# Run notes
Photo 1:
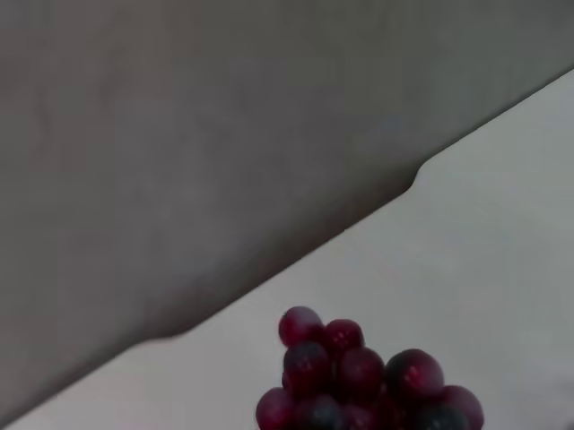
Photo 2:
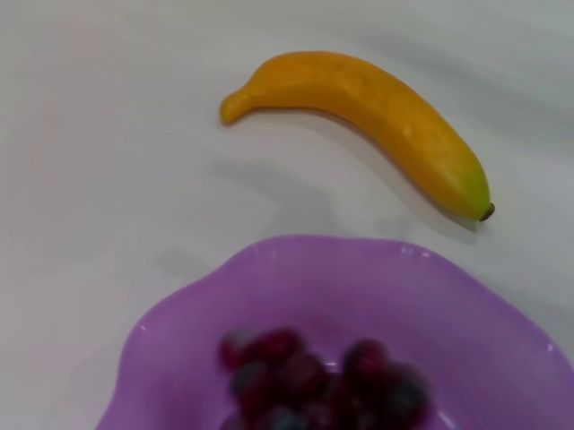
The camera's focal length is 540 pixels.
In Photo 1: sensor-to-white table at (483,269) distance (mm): 554
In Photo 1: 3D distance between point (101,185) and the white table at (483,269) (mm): 375
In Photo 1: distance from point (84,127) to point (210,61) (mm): 113
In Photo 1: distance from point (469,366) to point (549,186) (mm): 251
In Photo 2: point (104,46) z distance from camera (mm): 427
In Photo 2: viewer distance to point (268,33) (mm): 436
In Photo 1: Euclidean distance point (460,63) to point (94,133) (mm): 415
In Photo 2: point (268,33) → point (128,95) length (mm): 122
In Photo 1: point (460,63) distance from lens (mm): 625
